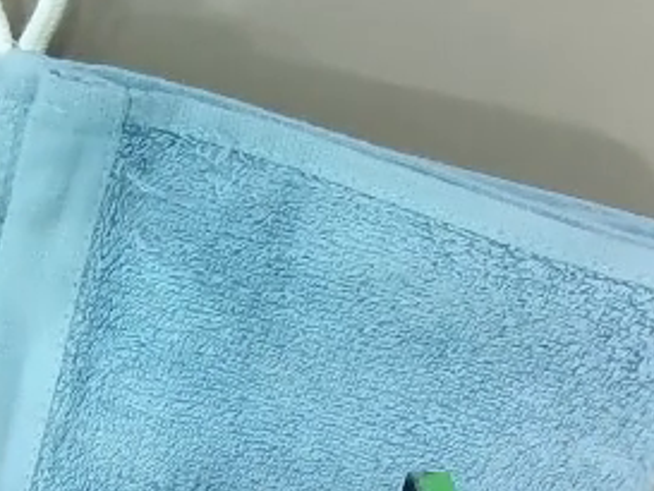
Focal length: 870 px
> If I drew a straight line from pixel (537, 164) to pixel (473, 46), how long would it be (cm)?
The distance is about 3.1 cm.
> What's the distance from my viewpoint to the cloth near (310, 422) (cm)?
Roughly 18.8 cm from the viewpoint.
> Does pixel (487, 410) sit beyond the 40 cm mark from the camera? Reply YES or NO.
NO
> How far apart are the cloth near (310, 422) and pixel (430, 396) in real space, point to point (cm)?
Roughly 2.7 cm.
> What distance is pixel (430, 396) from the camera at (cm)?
Roughly 18.7 cm.
